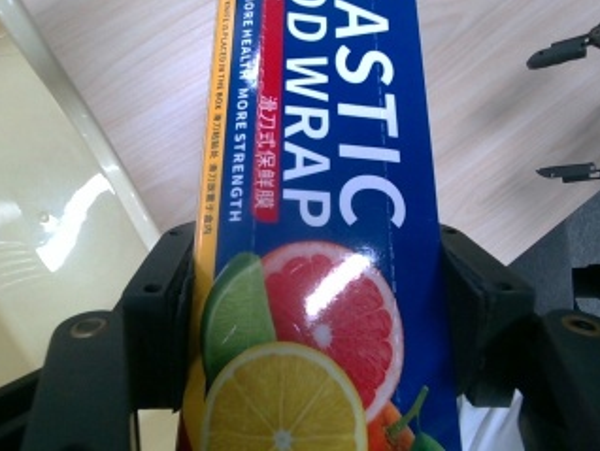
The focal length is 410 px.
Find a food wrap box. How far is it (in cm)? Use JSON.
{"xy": [321, 372], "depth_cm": 7.5}
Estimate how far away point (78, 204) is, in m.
0.34
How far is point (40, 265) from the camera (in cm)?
33.5
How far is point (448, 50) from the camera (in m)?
0.41
